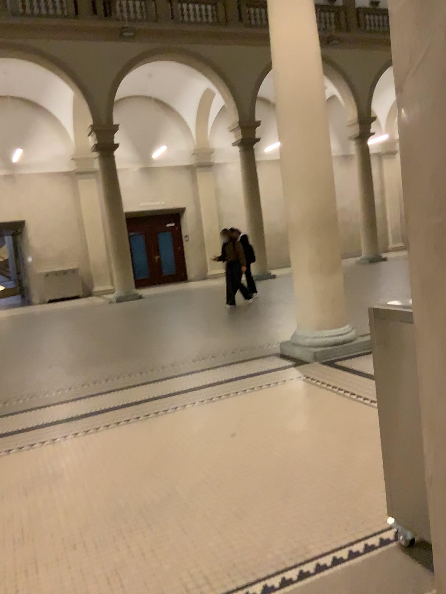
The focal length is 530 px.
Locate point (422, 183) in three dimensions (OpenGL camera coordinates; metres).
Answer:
(0.48, 0.28, -1.27)

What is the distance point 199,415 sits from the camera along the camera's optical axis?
13.7 feet

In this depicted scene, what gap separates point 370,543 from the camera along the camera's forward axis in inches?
87.4

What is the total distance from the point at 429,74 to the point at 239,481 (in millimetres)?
2383

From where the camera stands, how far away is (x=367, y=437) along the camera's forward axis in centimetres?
335

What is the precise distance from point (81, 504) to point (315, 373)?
266 cm

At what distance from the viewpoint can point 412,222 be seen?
1337mm

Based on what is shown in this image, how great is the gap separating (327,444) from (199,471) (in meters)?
0.83

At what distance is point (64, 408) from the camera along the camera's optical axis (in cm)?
468

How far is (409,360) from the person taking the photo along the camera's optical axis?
58.0 inches

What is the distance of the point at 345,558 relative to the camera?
2150 mm

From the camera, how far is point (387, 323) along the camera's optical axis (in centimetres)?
183

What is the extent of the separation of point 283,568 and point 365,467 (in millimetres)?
1005

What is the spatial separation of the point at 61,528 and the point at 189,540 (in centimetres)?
71

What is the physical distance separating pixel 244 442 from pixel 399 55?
2.75 metres

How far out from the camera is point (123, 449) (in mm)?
3633

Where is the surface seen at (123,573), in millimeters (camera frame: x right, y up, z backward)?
(-422, -1168, -2235)

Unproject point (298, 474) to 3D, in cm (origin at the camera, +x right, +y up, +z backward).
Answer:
(42, -100, -297)
